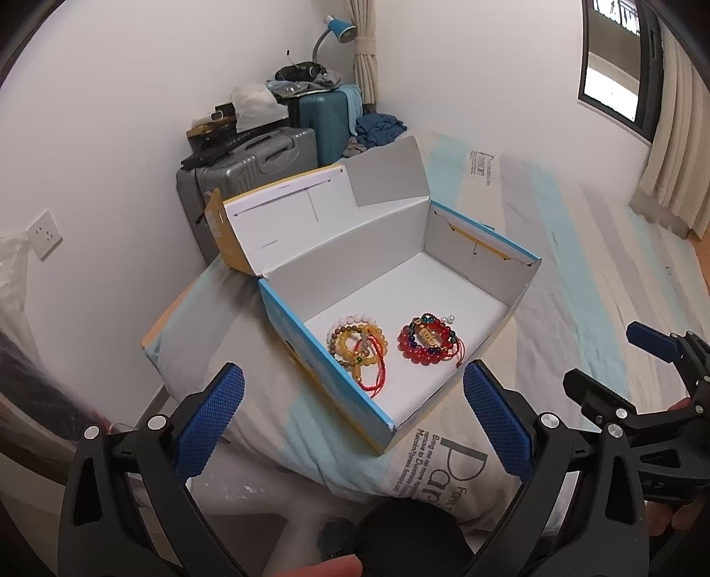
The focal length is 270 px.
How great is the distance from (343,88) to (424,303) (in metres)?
1.02

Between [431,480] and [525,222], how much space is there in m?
0.74

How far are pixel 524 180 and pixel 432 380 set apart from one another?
3.181 feet

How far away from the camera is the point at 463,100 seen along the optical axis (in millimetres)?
948

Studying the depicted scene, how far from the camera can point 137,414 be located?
2.294 ft

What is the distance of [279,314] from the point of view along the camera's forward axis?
30.6cm

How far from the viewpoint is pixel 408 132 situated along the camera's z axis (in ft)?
3.59

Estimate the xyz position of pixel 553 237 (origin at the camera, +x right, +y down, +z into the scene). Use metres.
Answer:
(0.591, -0.157, 0.631)

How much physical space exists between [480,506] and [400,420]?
6.40 inches

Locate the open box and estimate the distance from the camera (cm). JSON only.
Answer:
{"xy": [483, 262], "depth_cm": 43.5}

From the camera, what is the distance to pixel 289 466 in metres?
0.32

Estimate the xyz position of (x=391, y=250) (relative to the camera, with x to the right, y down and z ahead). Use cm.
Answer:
(6.8, -7.2, 46.9)

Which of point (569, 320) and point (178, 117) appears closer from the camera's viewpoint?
point (569, 320)

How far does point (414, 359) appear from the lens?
0.36 m

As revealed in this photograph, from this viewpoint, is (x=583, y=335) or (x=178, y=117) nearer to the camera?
(x=583, y=335)

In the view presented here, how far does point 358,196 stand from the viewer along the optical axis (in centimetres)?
62.7

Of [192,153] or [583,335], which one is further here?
[192,153]

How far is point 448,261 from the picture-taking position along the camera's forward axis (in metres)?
0.50
